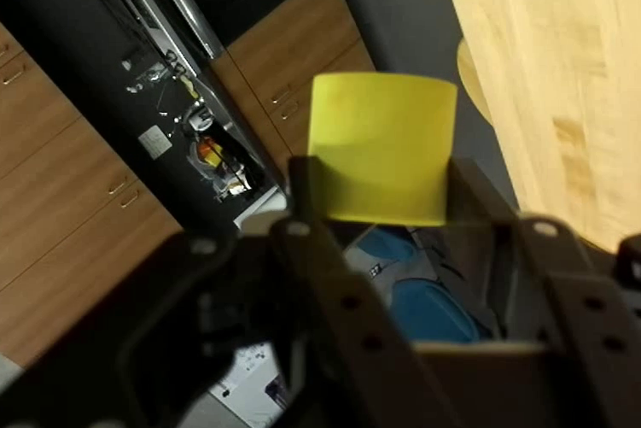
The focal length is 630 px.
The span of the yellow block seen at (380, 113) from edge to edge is 36 mm.
